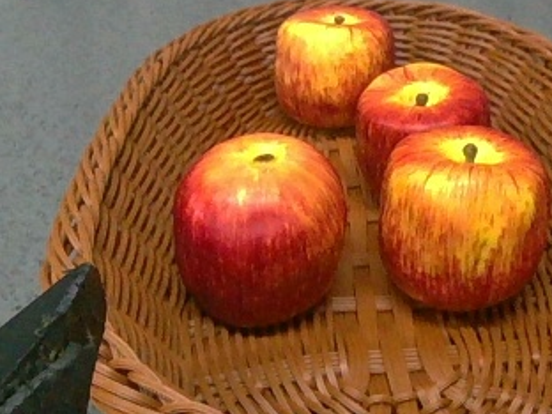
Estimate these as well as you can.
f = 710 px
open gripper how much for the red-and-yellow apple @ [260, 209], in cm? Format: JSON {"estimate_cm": 6.4}
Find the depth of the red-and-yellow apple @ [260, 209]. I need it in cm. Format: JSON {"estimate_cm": 25.5}
